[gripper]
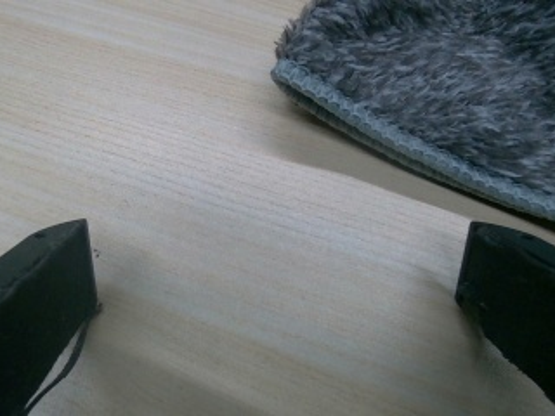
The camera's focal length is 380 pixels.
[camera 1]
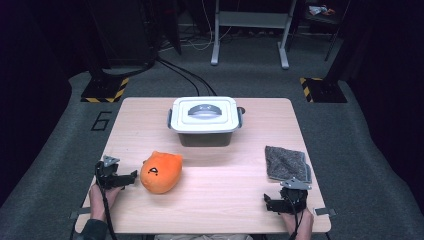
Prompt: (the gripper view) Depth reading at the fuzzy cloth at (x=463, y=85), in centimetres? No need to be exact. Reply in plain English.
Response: In camera coordinates, the fuzzy cloth at (x=463, y=85) has a depth of 11cm.

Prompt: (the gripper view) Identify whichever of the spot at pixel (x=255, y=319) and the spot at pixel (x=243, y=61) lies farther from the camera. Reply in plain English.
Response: Of the spot at pixel (x=255, y=319) and the spot at pixel (x=243, y=61), the one with the larger depth is the spot at pixel (x=243, y=61).

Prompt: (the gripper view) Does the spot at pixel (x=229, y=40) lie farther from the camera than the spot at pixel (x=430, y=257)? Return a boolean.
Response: True

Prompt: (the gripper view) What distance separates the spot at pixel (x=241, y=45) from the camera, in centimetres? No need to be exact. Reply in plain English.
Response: The camera depth at the spot at pixel (x=241, y=45) is 14cm.

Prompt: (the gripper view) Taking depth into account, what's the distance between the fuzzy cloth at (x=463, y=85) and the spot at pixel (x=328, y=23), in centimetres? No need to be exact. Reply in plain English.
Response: The estimated distance from the spot at pixel (x=328, y=23) to the fuzzy cloth at (x=463, y=85) is 4cm.

